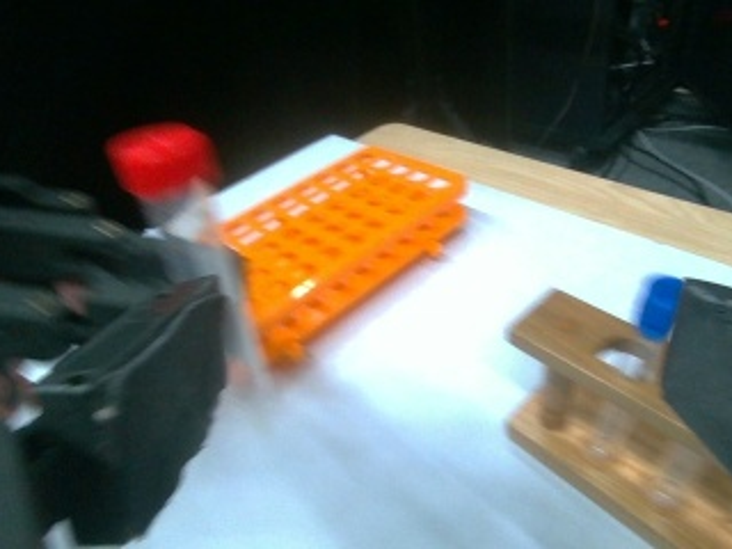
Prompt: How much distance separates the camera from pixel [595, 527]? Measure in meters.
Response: Roughly 0.221m from the viewpoint.

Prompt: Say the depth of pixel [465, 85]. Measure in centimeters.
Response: 151.6cm, roughly.

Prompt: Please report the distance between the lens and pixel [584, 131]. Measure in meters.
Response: Pixel [584, 131] sits about 1.516m away.

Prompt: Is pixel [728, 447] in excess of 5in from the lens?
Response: No.

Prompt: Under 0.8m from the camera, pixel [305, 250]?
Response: Yes.

